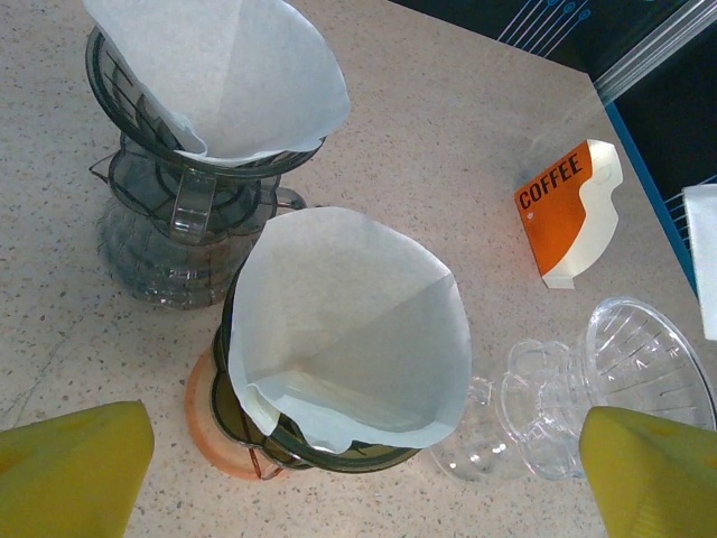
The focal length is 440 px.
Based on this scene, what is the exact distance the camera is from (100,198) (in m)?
0.322

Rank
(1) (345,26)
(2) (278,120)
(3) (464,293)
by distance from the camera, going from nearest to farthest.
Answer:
(2) (278,120) → (3) (464,293) → (1) (345,26)

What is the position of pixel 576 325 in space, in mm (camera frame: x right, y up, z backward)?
(251, -66, -500)

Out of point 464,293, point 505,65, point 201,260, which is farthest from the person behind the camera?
point 505,65

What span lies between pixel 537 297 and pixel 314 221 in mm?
385

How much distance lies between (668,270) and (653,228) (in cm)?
7.5

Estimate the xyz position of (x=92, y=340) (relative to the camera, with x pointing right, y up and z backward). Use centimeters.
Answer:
(-17.3, -4.7, -28.2)

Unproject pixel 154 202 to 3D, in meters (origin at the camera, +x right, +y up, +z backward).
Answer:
(-0.110, 0.036, -0.234)

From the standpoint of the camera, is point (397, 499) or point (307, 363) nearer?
point (307, 363)

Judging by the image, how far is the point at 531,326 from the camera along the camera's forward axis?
18.37 inches

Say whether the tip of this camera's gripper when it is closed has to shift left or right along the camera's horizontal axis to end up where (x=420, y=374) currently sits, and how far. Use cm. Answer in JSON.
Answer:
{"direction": "right", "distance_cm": 2.6}

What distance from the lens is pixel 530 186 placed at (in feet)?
1.719

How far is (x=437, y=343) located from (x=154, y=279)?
0.189m

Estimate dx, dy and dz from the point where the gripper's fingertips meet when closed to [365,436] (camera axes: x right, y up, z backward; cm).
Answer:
(0.1, -2.4, -5.7)

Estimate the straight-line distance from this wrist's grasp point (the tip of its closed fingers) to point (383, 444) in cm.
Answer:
6.6

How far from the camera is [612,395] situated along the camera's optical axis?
279 mm

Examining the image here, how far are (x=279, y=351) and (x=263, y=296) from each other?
0.051 meters

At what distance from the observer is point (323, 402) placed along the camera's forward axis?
173 mm

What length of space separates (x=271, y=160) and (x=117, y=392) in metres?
0.192

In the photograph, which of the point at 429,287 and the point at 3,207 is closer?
the point at 429,287

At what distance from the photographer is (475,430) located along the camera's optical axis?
14.97 inches

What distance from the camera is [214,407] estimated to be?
8.45 inches

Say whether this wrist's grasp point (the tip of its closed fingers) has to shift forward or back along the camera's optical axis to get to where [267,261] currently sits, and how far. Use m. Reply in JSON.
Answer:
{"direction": "forward", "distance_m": 0.078}

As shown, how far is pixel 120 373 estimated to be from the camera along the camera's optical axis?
281 mm

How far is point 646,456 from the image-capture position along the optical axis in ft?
0.239

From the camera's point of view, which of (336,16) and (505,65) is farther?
(505,65)

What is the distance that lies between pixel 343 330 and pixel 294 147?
9.5 cm
